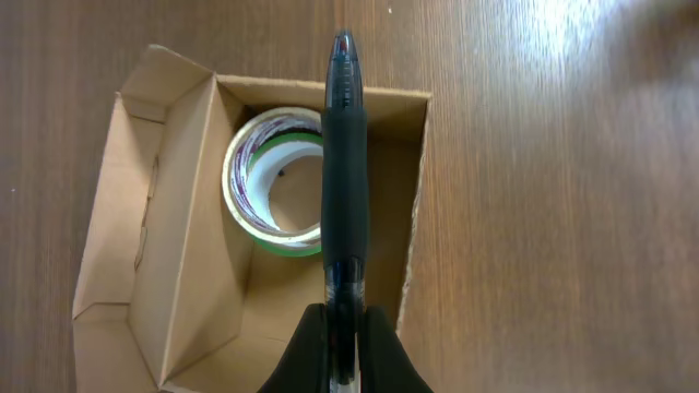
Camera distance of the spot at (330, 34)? 31.4 centimeters
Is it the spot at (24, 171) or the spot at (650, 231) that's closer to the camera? The spot at (650, 231)
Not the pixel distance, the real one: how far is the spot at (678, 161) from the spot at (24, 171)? 57.9 centimeters
